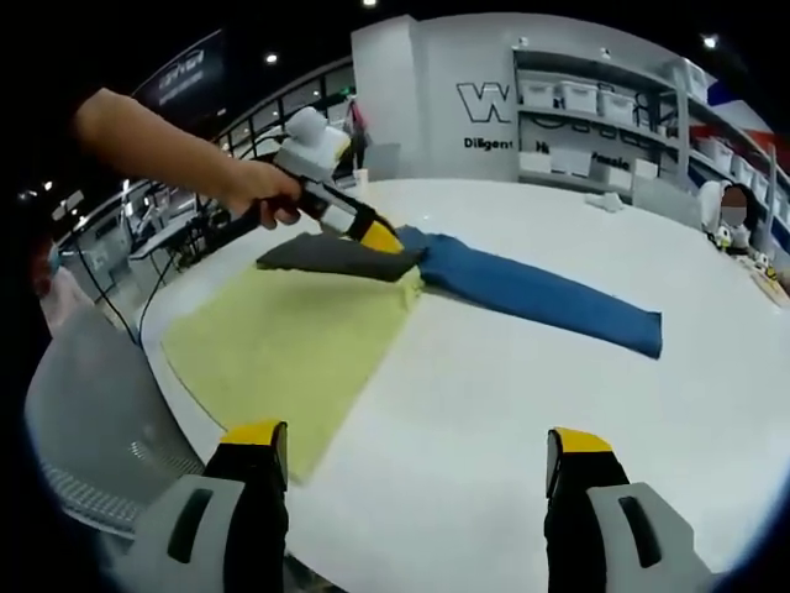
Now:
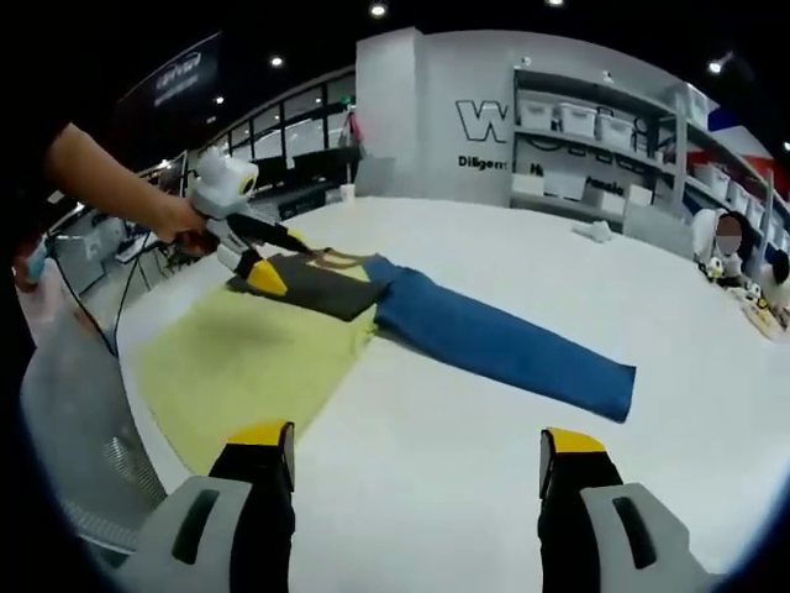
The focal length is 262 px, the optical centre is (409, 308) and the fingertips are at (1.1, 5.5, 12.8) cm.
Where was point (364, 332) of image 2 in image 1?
[413, 289]
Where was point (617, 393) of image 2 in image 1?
[648, 334]
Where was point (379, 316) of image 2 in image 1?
[425, 274]
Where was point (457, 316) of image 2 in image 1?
[496, 272]
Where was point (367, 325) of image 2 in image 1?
[414, 283]
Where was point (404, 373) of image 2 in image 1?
[458, 322]
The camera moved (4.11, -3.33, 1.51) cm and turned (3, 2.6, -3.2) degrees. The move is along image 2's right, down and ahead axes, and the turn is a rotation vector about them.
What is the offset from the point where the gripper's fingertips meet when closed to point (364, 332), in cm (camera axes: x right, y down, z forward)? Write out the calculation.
In image 1: (413, 289)
Lens distortion: small
Without the rotation = (413, 289) rotated by (-3, -2.6, 3.2) degrees = (402, 303)
Disparity in x = 402 - 364 = 38 px
Pixels from centre = 402 - 409 = -7 px
Depth = (focal length * move right - pixels from centre * move ahead) / disparity = (262 * 4.11 - (-7) * 1.51) / 38 = (1076.82 - (-10.57)) / 38 = 1087.39 / 38 = 28.6 cm
Right of the camera = (x - centre x) * depth / focal length = (364 - 409) * 28.6 / 262 = -4.9 cm
Down from the camera = (y - centre y) * depth / focal length = (332 - 308) * 28.6 / 262 = 2.6 cm
From the fingertips = (right, down, depth) - fingertips = (-4.9, 2.6, 28.6) - (1.1, 5.5, 12.8) = (-6.0, -2.9, 15.8) cm
Between the fingers? no
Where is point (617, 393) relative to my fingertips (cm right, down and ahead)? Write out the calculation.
In image 1: (648, 334)
Lens distortion: too large to triangulate
Depth ≈ 19.5 cm
Right of the camera ≈ 21.3 cm
Down from the camera ≈ 8.7 cm
From the fingertips = (right, down, depth) - fingertips = (21.3, 8.7, 19.5) - (1.1, 5.5, 12.8) = (20.2, 3.2, 6.7) cm
Between the fingers? no
